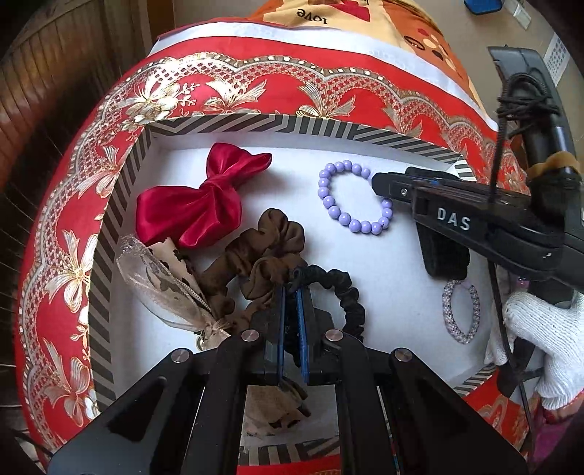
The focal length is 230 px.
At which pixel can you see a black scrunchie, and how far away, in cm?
(347, 292), 13.8 cm

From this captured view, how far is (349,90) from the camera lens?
0.225 metres

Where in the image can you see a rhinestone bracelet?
(460, 311)

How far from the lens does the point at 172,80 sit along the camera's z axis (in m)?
0.203

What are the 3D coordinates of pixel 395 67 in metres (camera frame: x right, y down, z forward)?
(0.159, -0.258, 0.235)

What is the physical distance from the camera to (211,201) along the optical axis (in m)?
0.127

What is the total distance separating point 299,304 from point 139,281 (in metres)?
0.082

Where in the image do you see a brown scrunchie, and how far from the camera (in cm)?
(263, 252), 12.8 cm

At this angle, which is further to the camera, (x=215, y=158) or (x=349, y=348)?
(x=215, y=158)

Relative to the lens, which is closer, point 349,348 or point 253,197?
point 349,348

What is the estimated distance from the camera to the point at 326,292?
5.71 inches

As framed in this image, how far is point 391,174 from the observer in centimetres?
15.3

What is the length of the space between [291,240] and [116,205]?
0.119 m

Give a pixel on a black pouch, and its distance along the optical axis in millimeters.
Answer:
(445, 259), 147 millimeters

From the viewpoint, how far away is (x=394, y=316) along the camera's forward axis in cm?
14.5

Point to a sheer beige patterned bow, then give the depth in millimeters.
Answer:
(164,278), 103 millimeters

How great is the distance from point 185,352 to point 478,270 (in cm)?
25.8

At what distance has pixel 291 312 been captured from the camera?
0.119m

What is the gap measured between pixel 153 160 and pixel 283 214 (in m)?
0.123

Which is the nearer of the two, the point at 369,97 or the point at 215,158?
the point at 215,158

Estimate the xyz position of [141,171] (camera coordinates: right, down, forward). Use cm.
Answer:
(-11.5, -5.3, 14.3)

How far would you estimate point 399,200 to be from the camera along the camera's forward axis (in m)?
0.149

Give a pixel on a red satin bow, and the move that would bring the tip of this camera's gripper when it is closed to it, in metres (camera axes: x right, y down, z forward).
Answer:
(204,205), offset (-0.051, -0.056, -0.002)
